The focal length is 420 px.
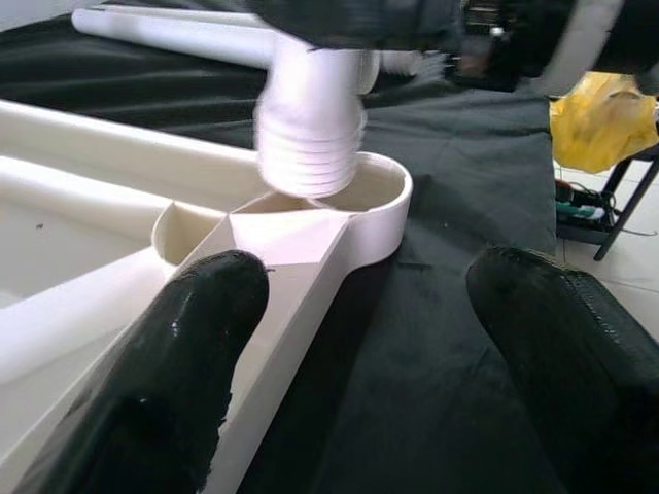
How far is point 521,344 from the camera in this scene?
8.0cm

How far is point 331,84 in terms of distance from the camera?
0.173 meters

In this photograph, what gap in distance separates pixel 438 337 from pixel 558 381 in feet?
0.446

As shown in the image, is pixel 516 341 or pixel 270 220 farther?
pixel 270 220

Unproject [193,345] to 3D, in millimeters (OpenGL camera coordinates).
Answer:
(-22, -16, -66)

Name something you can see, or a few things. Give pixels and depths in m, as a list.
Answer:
- yellow bag (607,114): 0.757 m

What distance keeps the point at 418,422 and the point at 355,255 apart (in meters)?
0.088

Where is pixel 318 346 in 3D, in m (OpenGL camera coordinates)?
(-0.007, -0.049, -0.202)

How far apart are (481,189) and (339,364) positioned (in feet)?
0.545

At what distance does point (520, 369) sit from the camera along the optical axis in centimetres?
8.2

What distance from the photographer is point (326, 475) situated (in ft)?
0.526

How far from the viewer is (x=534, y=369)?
0.076m

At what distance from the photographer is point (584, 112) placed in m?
0.776

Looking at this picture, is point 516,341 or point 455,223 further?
point 455,223

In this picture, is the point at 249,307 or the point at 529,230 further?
the point at 529,230

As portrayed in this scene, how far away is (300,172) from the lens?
0.630ft

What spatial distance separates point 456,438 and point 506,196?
0.571 ft

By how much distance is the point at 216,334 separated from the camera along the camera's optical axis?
0.073 m
